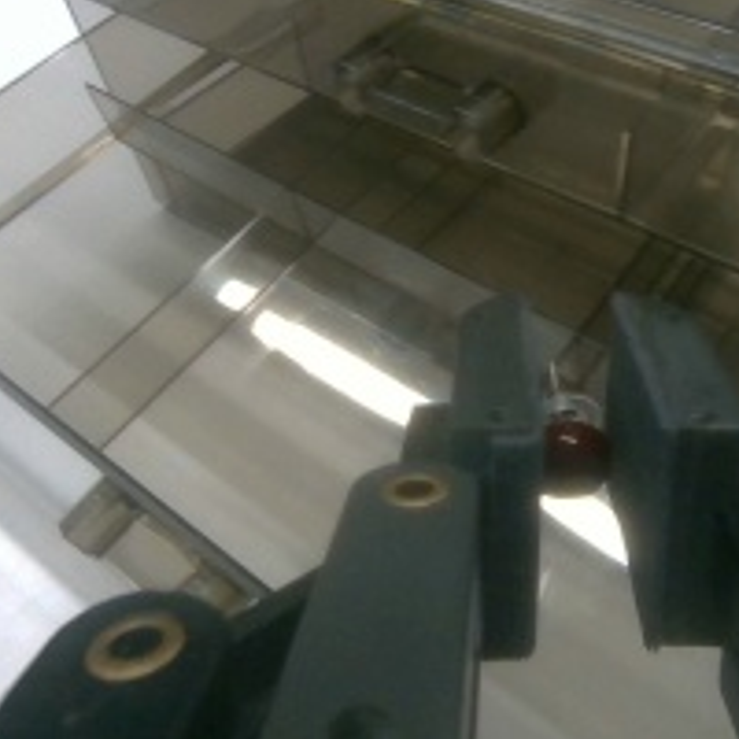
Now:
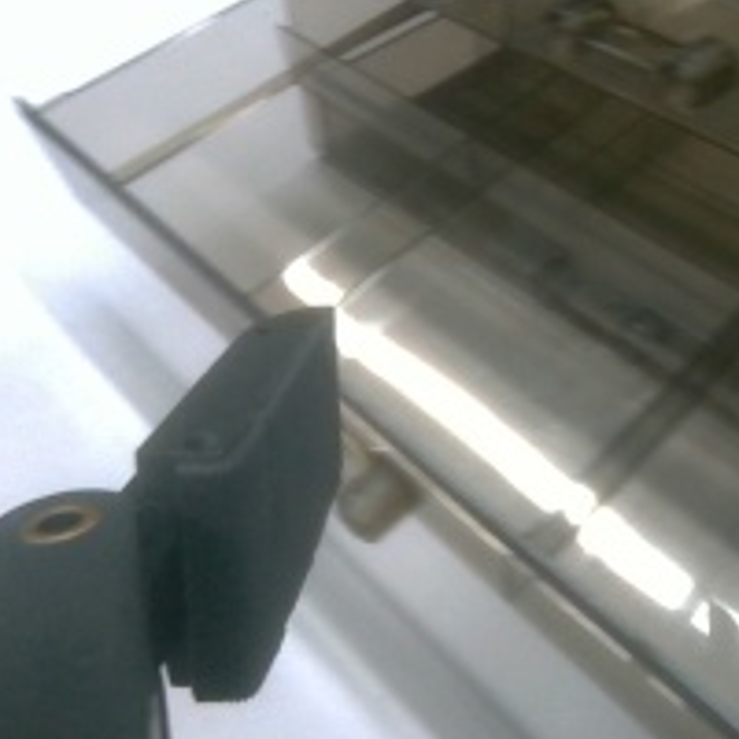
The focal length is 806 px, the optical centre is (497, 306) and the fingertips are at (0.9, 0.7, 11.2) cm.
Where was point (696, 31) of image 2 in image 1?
[478, 75]
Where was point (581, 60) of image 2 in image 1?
[375, 110]
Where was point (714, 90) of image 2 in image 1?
[508, 132]
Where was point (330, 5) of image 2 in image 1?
[136, 59]
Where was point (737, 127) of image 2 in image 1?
[536, 166]
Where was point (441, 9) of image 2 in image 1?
[242, 58]
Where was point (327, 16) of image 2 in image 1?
[135, 71]
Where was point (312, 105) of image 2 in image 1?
[141, 160]
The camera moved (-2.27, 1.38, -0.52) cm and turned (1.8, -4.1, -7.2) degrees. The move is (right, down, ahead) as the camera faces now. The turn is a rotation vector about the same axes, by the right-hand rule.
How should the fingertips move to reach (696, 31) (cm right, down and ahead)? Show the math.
Match in image 1: (478, 75)
Lens distortion: small
Corrected for the turn = (478, 75) rotated by (-1.8, 4.1, 7.2) degrees = (563, 105)
Disparity in x = 563 - 696 = -133 px
Pixels from centre = 563 - 497 = 66 px
Depth = (focal length * move right - pixels from centre * move ahead) / disparity = (806 * (-2.27) - 66 * (-0.52)) / (-133) = (-1829.62 - (-34.32)) / (-133) = -1795.3 / (-133) = 13.5 cm
Right of the camera = (x - centre x) * depth / focal length = (696 - 497) * 13.5 / 806 = 3.3 cm
Down from the camera = (y - centre y) * depth / focal length = (31 - 306) * 13.5 / 806 = -4.6 cm
From the fingertips = (right, down, depth) - fingertips = (3.3, -4.6, 13.5) - (0.9, 0.7, 11.2) = (2.4, -5.3, 2.3) cm
Would closing now pinch that exact spot? no
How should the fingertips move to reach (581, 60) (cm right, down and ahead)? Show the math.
Match in image 1: (375, 110)
Lens distortion: small
Corrected for the turn = (375, 110) rotated by (-1.8, 4.1, 7.2) degrees = (457, 128)
Disparity in x = 457 - 581 = -124 px
Pixels from centre = 457 - 497 = -40 px
Depth = (focal length * move right - pixels from centre * move ahead) / disparity = (806 * (-2.27) - (-40) * (-0.52)) / (-124) = (-1829.62 - 20.8) / (-124) = -1850.42 / (-124) = 14.9 cm
Right of the camera = (x - centre x) * depth / focal length = (581 - 497) * 14.9 / 806 = 1.6 cm
Down from the camera = (y - centre y) * depth / focal length = (60 - 306) * 14.9 / 806 = -4.5 cm
From the fingertips = (right, down, depth) - fingertips = (1.6, -4.5, 14.9) - (0.9, 0.7, 11.2) = (0.7, -5.2, 3.7) cm
Would closing now pinch that exact spot? no
